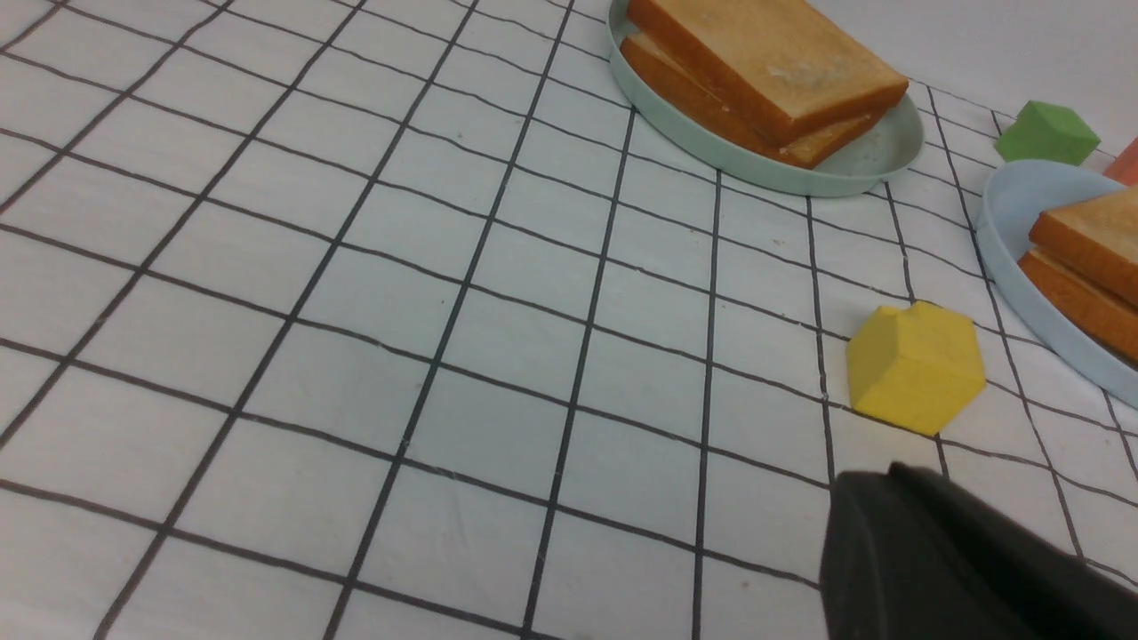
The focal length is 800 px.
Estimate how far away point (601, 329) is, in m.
0.299
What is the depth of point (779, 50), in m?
0.415
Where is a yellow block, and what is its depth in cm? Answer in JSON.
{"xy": [917, 366], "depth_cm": 28.9}
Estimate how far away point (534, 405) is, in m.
0.265
